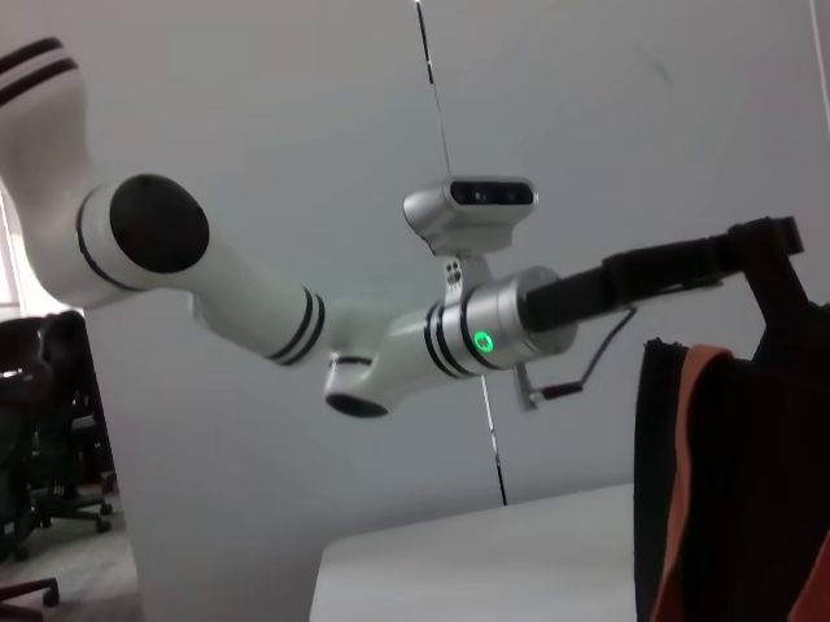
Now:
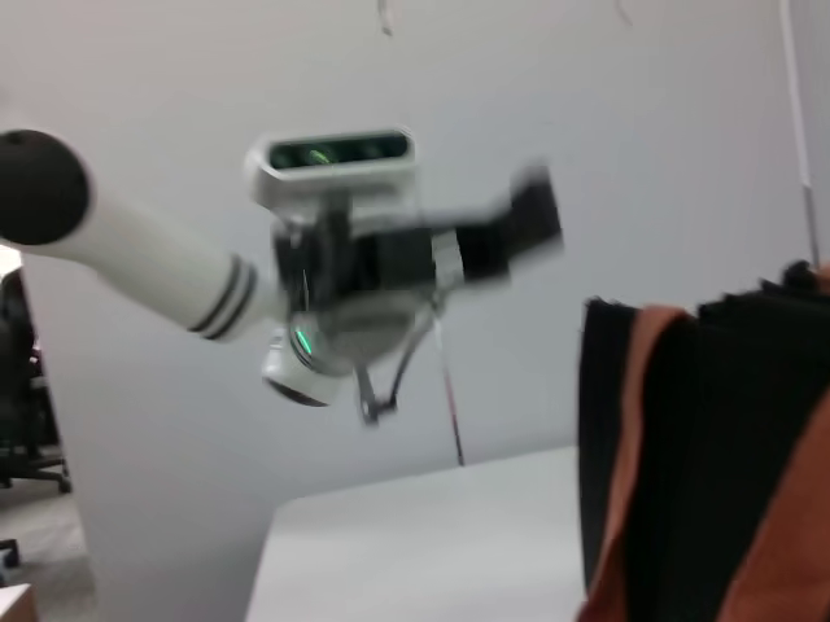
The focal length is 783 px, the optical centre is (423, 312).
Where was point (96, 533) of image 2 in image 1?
[150, 569]
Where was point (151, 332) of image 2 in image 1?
[206, 372]
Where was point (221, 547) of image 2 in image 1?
[270, 584]
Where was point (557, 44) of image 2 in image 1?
[595, 95]
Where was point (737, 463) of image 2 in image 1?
[793, 496]
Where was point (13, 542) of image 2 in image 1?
[53, 580]
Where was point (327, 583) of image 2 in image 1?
[380, 619]
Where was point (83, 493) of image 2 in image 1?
[139, 529]
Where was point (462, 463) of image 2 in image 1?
[506, 503]
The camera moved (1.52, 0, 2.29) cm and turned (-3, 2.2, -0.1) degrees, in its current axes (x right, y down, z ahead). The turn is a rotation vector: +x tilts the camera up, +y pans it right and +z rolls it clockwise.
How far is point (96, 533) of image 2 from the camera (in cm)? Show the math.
Match in image 1: (150, 569)
Lens distortion: small
Corrected for the turn = (150, 569) rotated by (3, -2.2, 0.1) degrees = (120, 527)
Disparity in x = 120 − 96 = 24 px
Pixels from centre = 120 − 423 = -303 px
Depth = (focal length × move right − pixels from centre × move ahead) / disparity = (783 × 1.52 − (-303) × 2.29) / 24 = (1190.16 − (-693.87)) / 24 = 1884.03 / 24 = 78.5 cm
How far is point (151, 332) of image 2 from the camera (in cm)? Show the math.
Match in image 1: (206, 372)
Lens distortion: small
Corrected for the turn = (206, 372) rotated by (3, -2.2, 0.1) degrees = (174, 331)
Disparity in x = 174 − 151 = 23 px
Pixels from centre = 174 − 423 = -249 px
Depth = (focal length × move right − pixels from centre × move ahead) / disparity = (783 × 1.52 − (-249) × 2.29) / 23 = (1190.16 − (-570.21)) / 23 = 1760.37 / 23 = 76.5 cm
